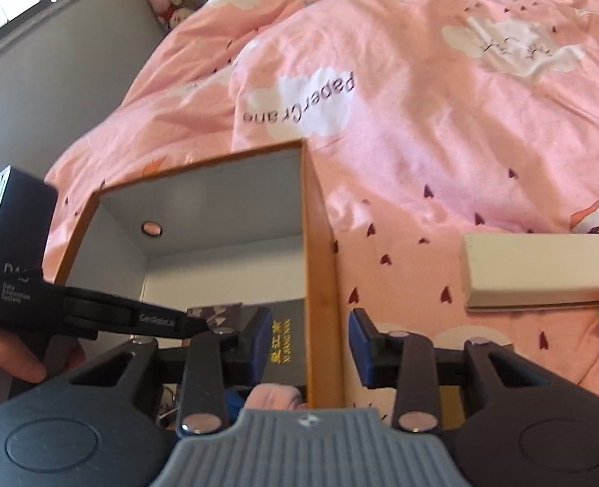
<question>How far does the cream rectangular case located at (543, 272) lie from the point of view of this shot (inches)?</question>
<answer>9.3 inches</answer>
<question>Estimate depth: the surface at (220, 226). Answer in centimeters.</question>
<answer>36.0 centimeters</answer>
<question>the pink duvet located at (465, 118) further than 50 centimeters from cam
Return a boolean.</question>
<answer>False</answer>
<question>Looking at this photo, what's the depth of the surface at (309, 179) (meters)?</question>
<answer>0.264 meters</answer>
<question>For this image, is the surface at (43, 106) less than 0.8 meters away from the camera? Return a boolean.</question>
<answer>False</answer>
